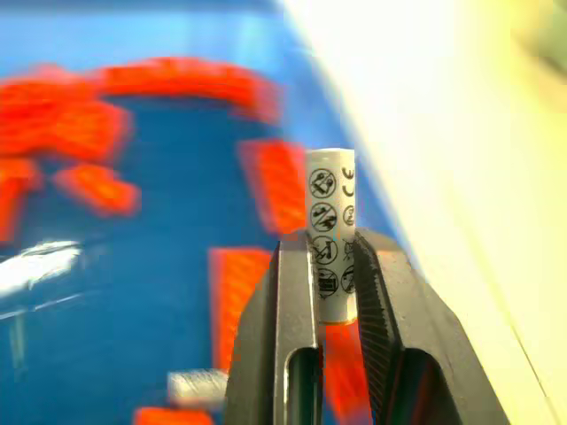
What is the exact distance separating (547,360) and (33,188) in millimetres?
290

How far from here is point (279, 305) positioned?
65 mm

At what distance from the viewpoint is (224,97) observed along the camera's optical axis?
222 millimetres

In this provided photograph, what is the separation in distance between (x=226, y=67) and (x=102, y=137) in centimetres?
8.9

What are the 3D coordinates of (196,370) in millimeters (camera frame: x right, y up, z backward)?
(-36, -68, -149)

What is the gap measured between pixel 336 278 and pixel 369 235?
0.049ft

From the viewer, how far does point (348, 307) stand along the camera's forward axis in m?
0.094

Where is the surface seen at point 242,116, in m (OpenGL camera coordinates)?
(-0.023, 0.060, -0.220)

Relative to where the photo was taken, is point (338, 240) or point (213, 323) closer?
point (338, 240)

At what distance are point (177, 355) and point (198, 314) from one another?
19 mm

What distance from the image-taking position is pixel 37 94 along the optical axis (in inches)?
7.36

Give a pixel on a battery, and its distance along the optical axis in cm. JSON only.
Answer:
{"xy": [331, 222], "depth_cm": 9.3}

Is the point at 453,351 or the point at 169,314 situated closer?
the point at 453,351

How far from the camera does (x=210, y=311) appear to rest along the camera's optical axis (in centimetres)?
16.1

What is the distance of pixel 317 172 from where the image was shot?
0.093 metres

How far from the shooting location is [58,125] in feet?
0.604

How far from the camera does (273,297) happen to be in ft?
0.223
